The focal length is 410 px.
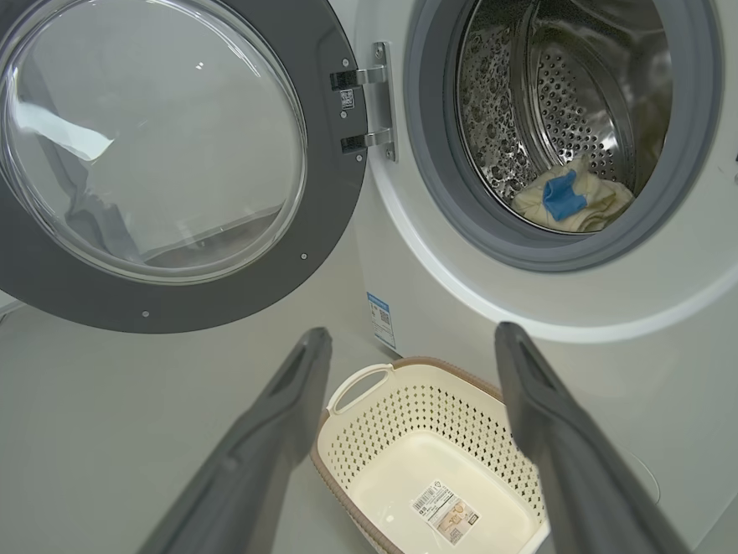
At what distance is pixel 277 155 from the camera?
49.3 cm

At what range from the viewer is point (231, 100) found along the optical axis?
0.440 m

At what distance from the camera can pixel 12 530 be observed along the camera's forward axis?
0.631 m

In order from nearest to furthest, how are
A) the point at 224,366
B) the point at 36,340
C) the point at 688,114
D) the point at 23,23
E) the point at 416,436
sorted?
the point at 688,114
the point at 23,23
the point at 416,436
the point at 224,366
the point at 36,340

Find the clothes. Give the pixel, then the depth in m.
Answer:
[575, 203], 0.508 m

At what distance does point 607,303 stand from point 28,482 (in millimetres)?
903

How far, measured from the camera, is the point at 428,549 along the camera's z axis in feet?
1.660

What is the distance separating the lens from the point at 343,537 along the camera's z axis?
0.546 metres

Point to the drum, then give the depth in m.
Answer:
(575, 93), 0.628 m

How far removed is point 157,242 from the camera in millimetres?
453

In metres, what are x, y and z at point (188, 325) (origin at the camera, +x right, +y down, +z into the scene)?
(-0.230, 0.063, 0.559)

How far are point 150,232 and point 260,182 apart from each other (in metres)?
0.128

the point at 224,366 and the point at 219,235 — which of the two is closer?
the point at 219,235

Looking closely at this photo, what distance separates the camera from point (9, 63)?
36.7cm

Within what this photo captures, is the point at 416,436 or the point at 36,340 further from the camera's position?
the point at 36,340

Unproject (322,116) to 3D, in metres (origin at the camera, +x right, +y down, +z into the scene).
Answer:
(-0.053, -0.188, 0.499)

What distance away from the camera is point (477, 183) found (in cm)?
55.8

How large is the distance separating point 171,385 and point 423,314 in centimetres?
53.6

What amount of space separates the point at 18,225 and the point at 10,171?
55mm
